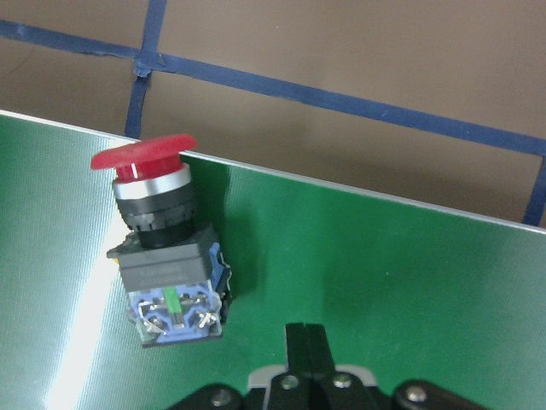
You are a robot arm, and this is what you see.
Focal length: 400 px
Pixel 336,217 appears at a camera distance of 17.1 cm.
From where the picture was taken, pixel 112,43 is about 23.5 cm away.
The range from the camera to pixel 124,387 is 18.7 cm.
